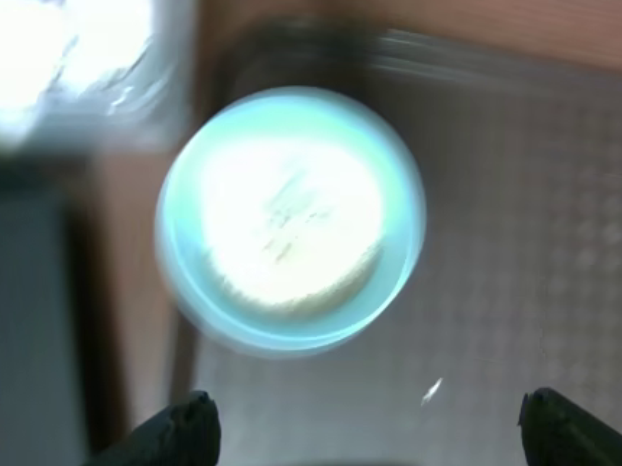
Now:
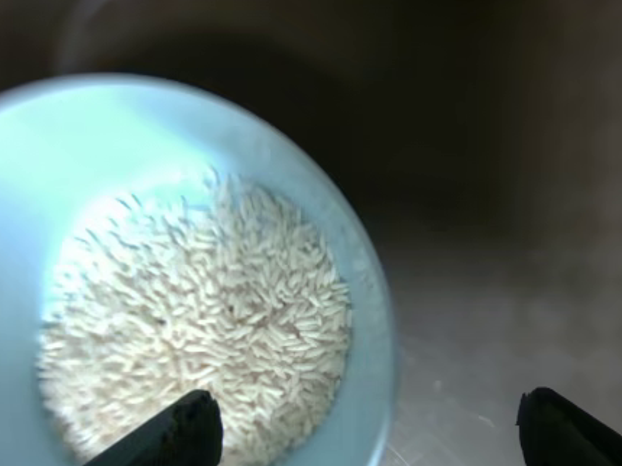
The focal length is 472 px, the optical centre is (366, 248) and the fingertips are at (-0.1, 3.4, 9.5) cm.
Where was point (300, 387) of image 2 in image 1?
[353, 270]
